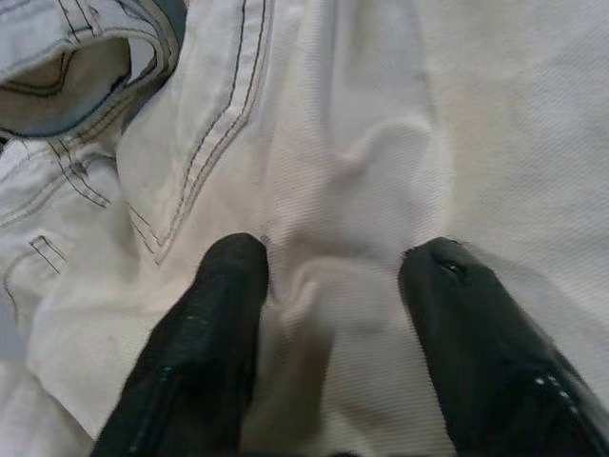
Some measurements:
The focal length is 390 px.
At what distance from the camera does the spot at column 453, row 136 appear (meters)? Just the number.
0.102
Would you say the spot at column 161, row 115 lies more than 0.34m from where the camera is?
No.
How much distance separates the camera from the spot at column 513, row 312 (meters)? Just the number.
0.069
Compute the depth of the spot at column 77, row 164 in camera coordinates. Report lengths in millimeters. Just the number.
187
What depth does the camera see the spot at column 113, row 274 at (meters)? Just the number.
0.135
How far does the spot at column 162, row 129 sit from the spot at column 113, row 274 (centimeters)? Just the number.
5.7
